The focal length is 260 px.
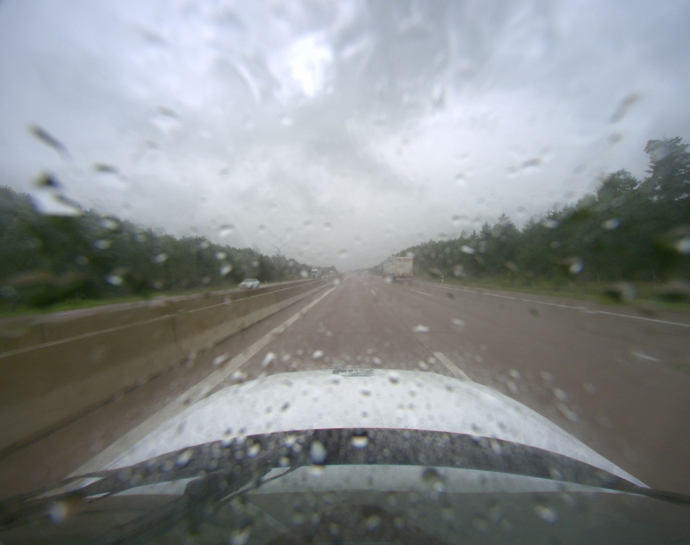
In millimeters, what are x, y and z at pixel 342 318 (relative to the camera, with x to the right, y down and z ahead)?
(-244, 1579, 8778)

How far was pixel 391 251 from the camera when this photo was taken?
37110 mm

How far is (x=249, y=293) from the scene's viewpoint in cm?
1360

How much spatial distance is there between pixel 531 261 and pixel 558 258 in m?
4.95

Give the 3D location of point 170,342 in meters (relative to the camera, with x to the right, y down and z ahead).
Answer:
(-3.10, 1.22, 4.47)

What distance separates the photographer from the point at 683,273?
19867mm

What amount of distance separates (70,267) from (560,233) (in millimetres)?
69920

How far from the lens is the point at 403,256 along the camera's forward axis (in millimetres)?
37346

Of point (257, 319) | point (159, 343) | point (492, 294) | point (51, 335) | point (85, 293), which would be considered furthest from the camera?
point (85, 293)

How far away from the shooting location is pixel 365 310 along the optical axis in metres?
10.4

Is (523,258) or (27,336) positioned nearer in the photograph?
(27,336)

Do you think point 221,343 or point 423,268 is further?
point 423,268

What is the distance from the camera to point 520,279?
29151 millimetres

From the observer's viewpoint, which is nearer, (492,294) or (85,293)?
(492,294)

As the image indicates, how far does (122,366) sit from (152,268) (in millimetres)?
59667

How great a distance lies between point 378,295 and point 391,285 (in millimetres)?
20594

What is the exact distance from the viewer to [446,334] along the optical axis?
6.22 metres

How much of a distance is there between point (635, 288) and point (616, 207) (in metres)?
12.0

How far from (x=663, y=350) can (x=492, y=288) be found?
1812 centimetres

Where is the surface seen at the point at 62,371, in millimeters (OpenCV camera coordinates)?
(-3155, 1088, 2840)

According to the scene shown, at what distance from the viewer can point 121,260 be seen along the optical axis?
46260mm

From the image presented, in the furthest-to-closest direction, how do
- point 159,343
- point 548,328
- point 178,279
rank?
point 178,279
point 548,328
point 159,343

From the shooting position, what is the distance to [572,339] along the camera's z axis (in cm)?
554
